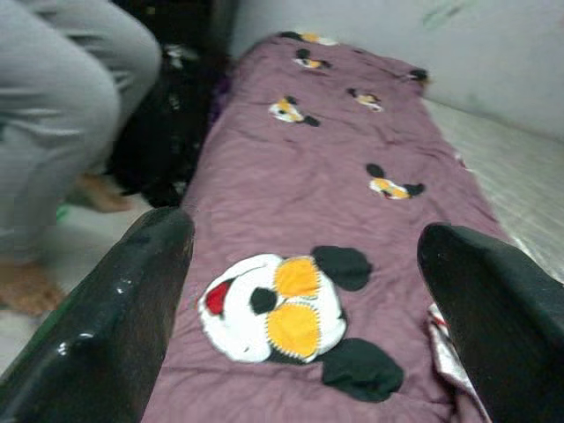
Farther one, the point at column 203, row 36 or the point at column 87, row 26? the point at column 203, row 36
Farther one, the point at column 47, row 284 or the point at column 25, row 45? the point at column 47, row 284
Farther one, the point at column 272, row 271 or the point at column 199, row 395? the point at column 272, row 271
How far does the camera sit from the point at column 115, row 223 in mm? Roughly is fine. 993 mm
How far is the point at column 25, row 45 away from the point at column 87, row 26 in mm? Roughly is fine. 193 mm
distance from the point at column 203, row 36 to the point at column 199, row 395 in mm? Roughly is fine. 965 mm
